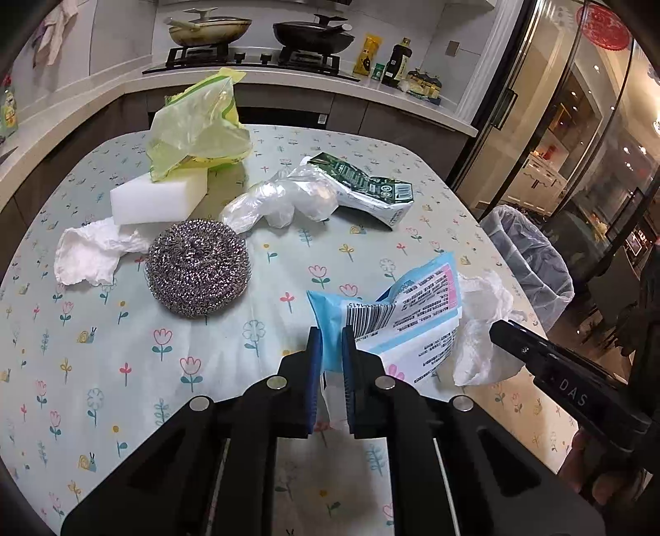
Need depth of pixel (431, 124) from the camera. (in mm) Reply in plain English.
Answer:
810 mm.
I want to know how far pixel (467, 299) is from the camera. (in mm) Reply in plain English.
Answer:
Its depth is about 174 mm.
Depth reading at pixel (410, 241) (mm)? Reply in plain English.
Answer:
Estimated at 273 mm.
